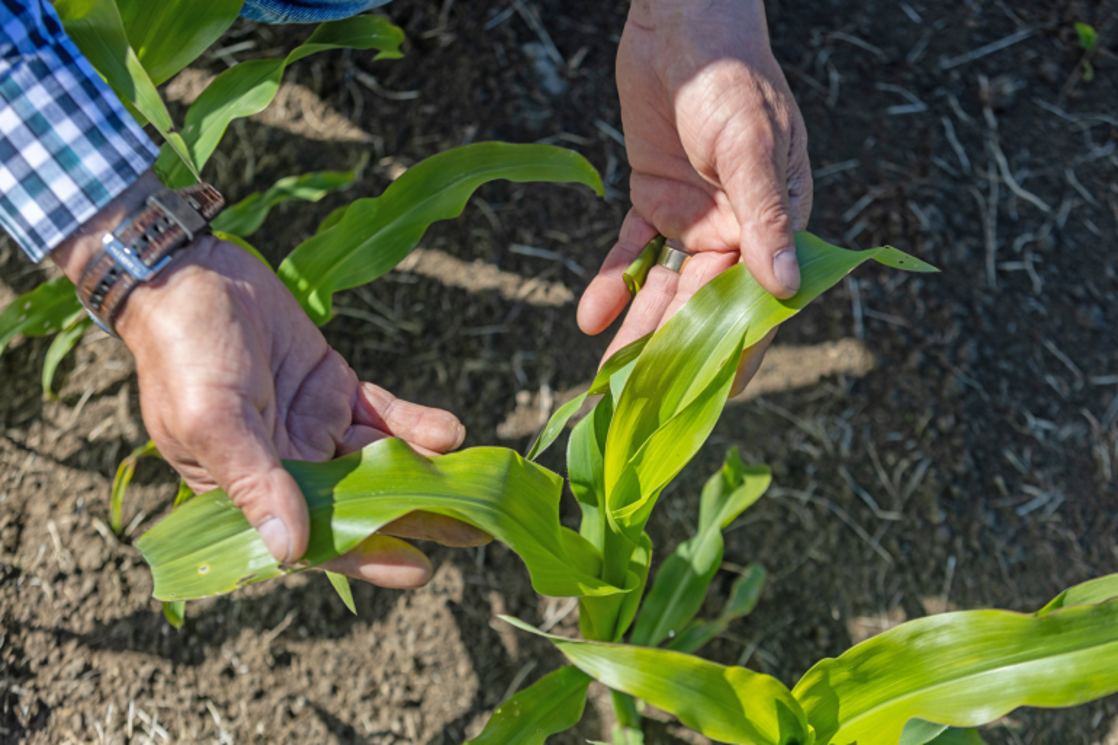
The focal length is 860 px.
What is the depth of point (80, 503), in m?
0.486
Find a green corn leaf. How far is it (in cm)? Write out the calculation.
Position in the image: (372, 504)
Edge pixels: (137, 543), (555, 504)
Size in the image = √((555 − 137)² + (543 − 504)²) = 420 px
Real size ≈ 15.6 cm
Depth = focal length × real size / size in the image = 860 × 15.6 / 420 = 31.9 cm
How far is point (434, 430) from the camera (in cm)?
37.4
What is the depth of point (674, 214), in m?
0.455
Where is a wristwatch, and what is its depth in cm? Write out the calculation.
Position in the image: (144, 247)
Edge pixels: (84, 305), (209, 185)
Size in the image = √((209 − 84)² + (305 − 185)²) = 173 px
Real size ≈ 6.7 cm
Depth = focal length × real size / size in the image = 860 × 6.7 / 173 = 33.3 cm
